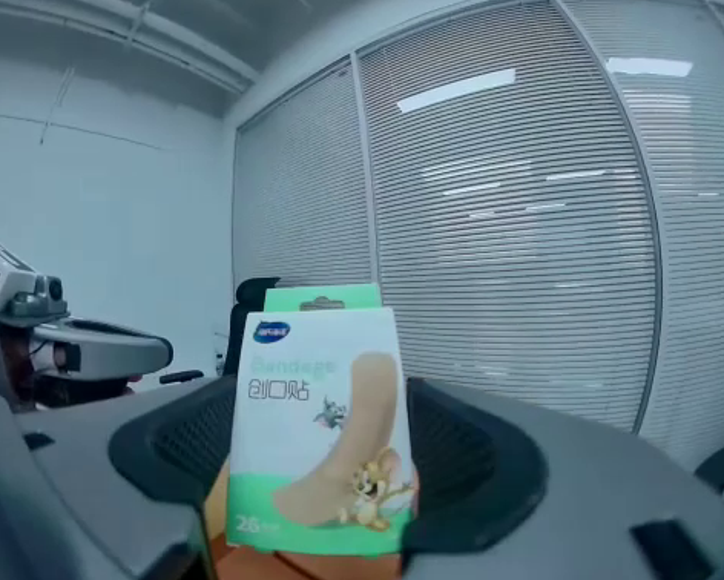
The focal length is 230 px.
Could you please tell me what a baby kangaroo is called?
A joey
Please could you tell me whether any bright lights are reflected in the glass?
Yes, bright lights are reflected in the glass.
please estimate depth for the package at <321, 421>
3 inches
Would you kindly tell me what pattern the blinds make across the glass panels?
Thin horizontal stripes
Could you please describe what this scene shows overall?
A small cardboard box is held up close to the camera between dark gripper pads. Behind it is an indoor room with a pale wall on the left and large glass panels covered by horizontal blinds. Part of some grey and white equipment is visible at the left, and bright lights reflect in the glass.
